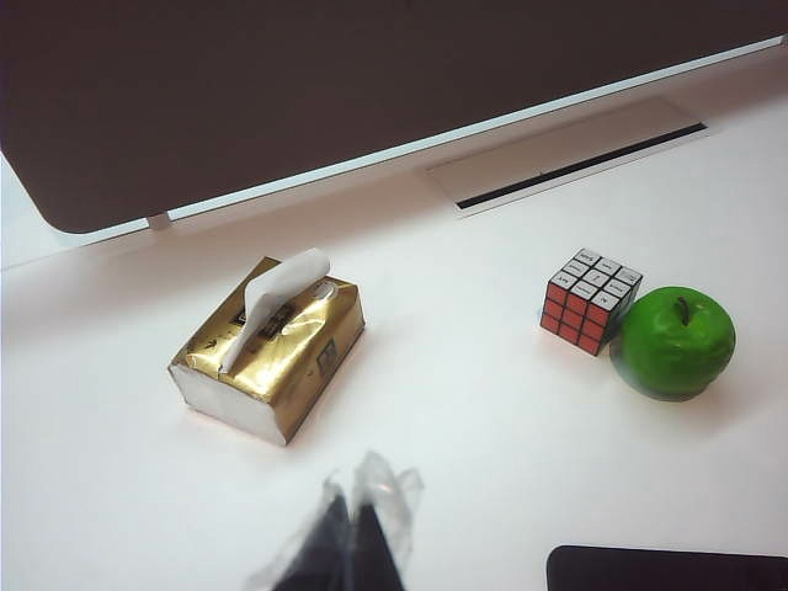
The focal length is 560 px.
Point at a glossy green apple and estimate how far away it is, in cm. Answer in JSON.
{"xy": [677, 331], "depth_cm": 41.5}
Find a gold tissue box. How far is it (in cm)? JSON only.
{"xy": [288, 362], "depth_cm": 42.3}
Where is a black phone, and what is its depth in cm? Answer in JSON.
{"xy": [575, 566], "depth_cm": 35.9}
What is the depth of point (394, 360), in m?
0.49
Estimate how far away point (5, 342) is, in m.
0.53
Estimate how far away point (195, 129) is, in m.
0.57
